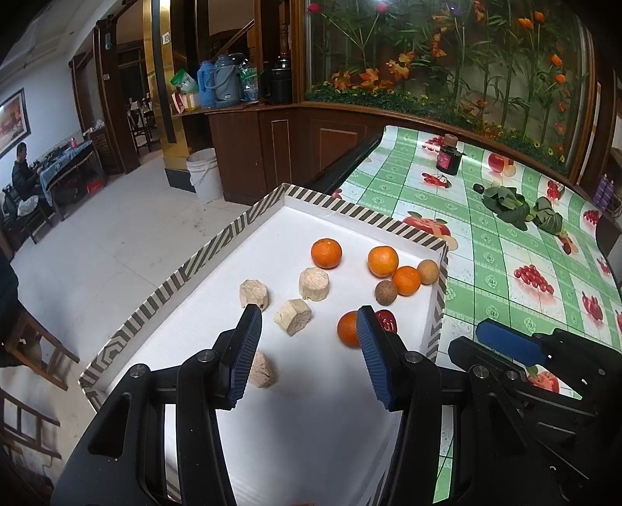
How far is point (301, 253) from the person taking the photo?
0.887ft

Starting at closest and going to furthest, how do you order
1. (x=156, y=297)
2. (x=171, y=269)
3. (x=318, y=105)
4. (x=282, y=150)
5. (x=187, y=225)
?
(x=156, y=297) → (x=318, y=105) → (x=171, y=269) → (x=282, y=150) → (x=187, y=225)

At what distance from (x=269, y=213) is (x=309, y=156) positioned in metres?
1.293

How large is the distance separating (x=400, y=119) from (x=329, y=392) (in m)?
1.309

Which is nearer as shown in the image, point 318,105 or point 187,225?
point 318,105

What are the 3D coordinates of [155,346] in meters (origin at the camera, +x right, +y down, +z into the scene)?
(-0.137, 0.083, 0.172)

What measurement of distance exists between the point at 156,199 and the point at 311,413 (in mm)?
2374

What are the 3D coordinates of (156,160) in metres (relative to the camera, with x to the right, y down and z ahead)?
(-2.213, -1.374, 2.791)

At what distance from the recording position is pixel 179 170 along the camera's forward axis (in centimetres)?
184.7

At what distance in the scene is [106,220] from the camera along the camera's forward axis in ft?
5.750

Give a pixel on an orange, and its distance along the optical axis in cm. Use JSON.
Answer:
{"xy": [347, 329], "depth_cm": 18.5}

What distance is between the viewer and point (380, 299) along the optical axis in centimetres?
21.9

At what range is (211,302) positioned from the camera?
0.704ft

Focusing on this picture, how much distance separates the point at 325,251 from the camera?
0.795ft

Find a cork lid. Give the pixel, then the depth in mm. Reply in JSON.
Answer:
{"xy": [450, 140], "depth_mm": 432}

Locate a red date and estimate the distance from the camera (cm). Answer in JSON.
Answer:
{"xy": [389, 321], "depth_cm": 19.4}

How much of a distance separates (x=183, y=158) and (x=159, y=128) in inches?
16.36

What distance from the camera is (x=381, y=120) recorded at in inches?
43.96

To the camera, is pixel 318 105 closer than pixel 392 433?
No

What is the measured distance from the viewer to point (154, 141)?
3.356 meters
